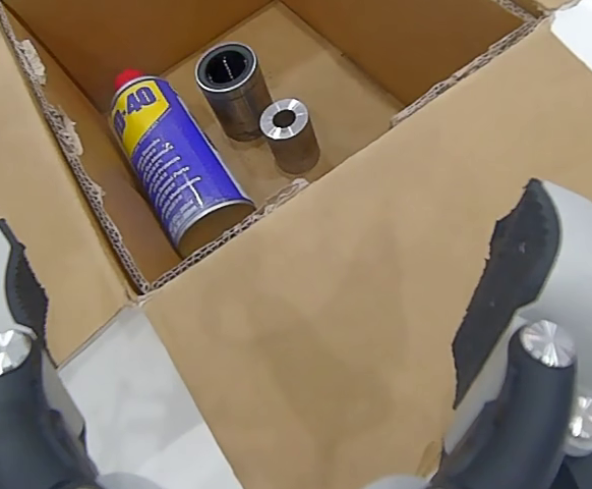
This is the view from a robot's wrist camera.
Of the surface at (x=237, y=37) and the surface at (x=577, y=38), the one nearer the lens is the surface at (x=577, y=38).
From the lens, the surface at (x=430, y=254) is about 202 millimeters away.
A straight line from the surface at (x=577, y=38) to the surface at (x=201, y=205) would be 344 millimeters long.
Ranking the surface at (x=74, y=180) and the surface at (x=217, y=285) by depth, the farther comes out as the surface at (x=74, y=180).
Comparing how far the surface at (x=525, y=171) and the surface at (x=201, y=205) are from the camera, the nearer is the surface at (x=525, y=171).
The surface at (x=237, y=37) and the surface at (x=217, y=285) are 347 millimeters apart.
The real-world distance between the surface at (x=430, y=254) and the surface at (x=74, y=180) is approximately 181 millimeters.
